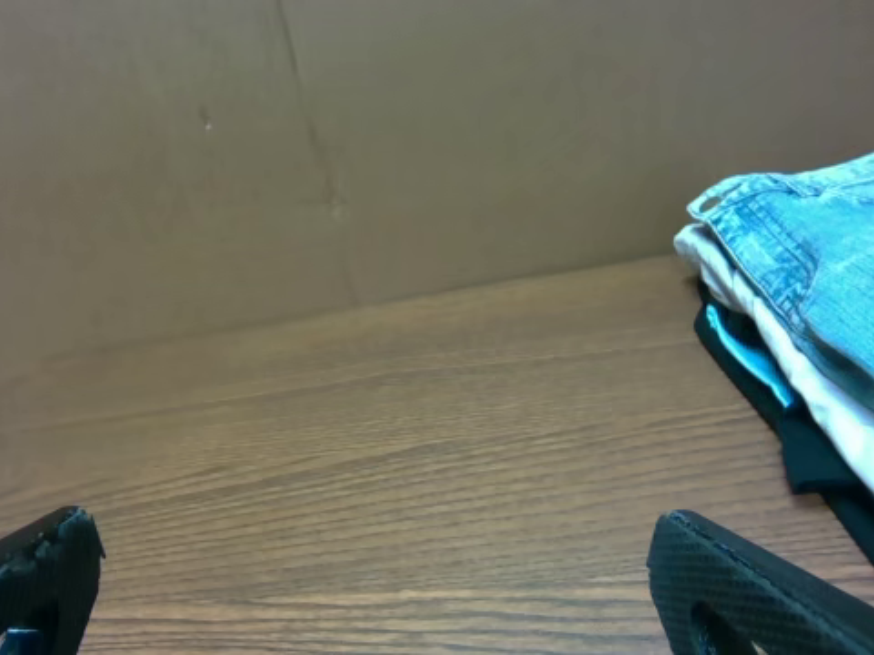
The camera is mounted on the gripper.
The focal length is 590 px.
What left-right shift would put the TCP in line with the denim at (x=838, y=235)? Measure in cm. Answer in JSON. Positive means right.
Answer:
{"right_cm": 28.0}
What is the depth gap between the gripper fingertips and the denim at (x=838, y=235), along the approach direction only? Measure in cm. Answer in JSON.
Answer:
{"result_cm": 27.5}
